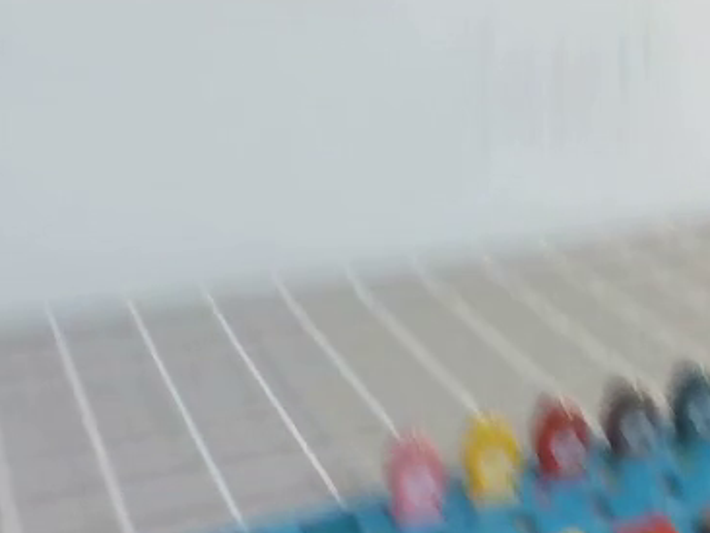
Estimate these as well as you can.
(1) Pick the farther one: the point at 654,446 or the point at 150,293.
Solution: The point at 150,293 is the more distant one.
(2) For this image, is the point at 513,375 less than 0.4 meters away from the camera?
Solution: no
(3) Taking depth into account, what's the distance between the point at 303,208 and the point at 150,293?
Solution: 0.116 meters or so.
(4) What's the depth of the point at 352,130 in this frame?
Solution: Somewhere near 0.786 meters.
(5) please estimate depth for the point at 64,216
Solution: Its depth is about 0.747 meters.
